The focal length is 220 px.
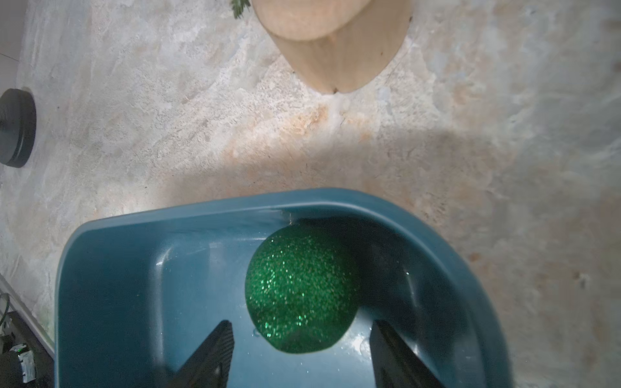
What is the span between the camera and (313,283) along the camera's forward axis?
98mm

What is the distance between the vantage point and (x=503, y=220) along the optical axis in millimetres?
106

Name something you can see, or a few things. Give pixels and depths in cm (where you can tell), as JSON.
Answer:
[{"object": "teal tray", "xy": [201, 214]}, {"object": "green glitter ball", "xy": [299, 289], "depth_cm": 9.8}]

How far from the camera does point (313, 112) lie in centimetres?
14.9

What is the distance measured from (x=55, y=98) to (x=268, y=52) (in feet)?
1.183

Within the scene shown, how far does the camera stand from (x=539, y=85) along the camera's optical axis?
102 millimetres

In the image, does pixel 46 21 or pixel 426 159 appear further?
pixel 46 21

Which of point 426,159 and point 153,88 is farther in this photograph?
point 153,88

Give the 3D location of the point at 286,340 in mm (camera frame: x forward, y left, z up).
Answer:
(100, 6, -58)

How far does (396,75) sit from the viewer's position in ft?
0.420

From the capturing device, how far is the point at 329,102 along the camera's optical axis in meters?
0.144

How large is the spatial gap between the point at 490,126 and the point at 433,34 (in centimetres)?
5.7

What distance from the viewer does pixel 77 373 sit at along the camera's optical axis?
152mm

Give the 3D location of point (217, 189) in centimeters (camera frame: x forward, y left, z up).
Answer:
(18.3, 7.0, 1.2)

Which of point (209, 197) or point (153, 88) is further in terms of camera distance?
point (153, 88)

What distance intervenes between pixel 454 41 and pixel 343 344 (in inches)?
6.80

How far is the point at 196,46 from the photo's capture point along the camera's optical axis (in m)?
0.199

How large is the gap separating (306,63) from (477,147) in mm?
97
